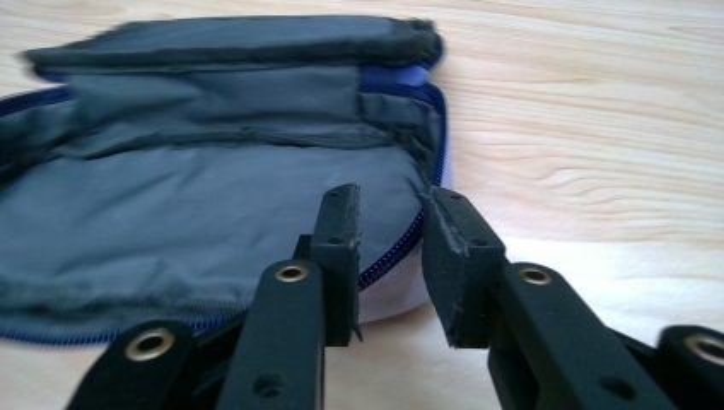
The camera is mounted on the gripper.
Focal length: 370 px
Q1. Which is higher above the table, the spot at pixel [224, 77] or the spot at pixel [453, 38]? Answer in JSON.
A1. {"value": "spot at pixel [224, 77]"}

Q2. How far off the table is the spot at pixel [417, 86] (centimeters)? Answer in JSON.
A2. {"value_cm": 1.8}

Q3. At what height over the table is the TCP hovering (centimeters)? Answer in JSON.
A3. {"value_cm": 4.4}

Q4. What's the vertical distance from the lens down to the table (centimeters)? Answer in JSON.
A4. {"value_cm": 14.1}

